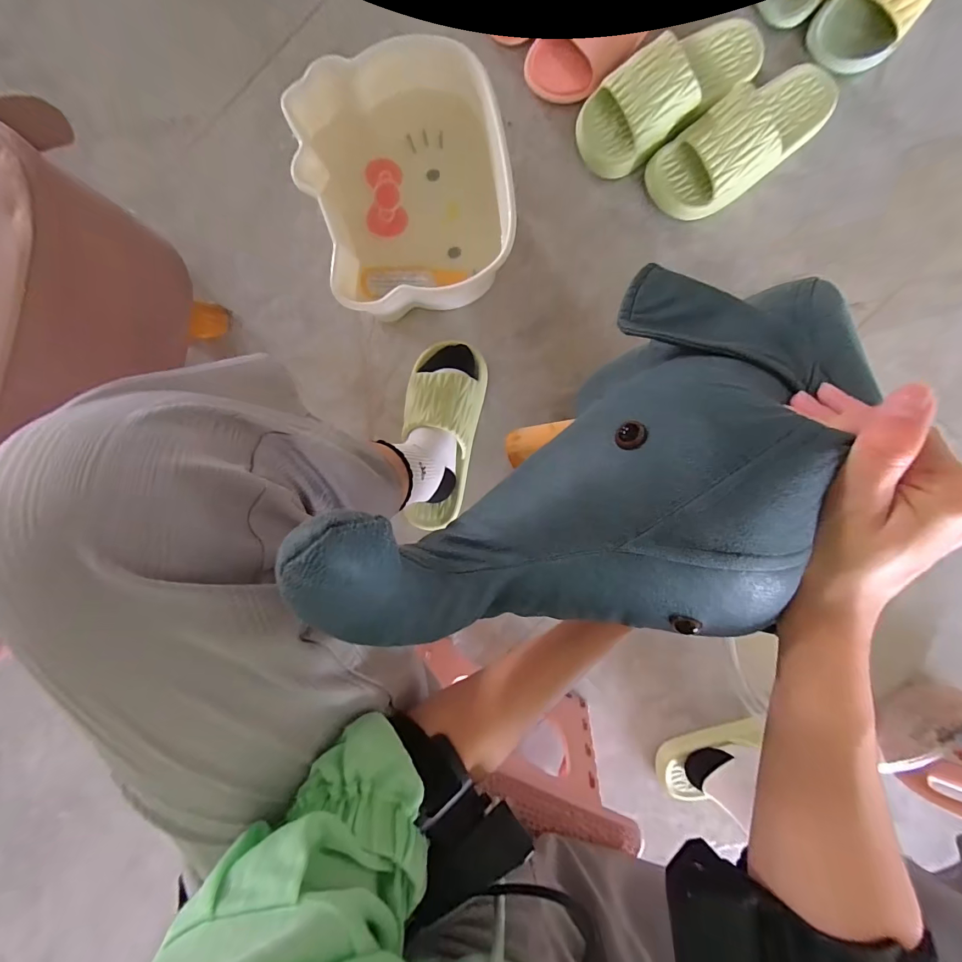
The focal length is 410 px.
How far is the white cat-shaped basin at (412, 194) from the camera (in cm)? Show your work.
Opposite edges: (388, 38), (443, 309)
True size across the view ≈ 33.5 cm
Size in the image = √((443 − 388)² + (309 − 38)²) = 277 px
Distance = focal length × true size / size in the image = 410 × 33.5 / 277 = 49.6 cm
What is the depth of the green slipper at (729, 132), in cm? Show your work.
Opposite edges: (658, 207), (824, 71)
True size across the view ≈ 26.4 cm
Size in the image = √((824 − 658)² + (207 − 71)²) = 215 px
Distance = focal length × true size / size in the image = 410 × 26.4 / 215 = 50.3 cm
